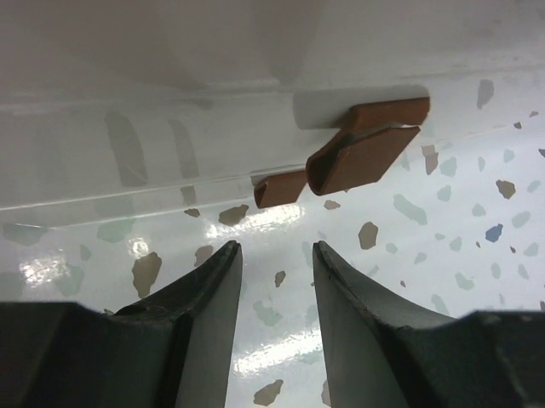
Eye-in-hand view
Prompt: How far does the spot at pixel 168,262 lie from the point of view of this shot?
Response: The camera is 18.7 cm from the spot at pixel 168,262.

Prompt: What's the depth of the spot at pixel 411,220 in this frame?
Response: Depth: 23.5 cm.

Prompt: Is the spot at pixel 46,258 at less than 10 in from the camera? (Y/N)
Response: Y.

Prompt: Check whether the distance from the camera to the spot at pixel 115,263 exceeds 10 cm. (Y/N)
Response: Y.

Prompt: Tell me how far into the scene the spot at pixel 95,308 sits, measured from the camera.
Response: 17.5 cm or so.

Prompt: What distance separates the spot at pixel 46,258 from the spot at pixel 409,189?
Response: Around 22.6 cm.

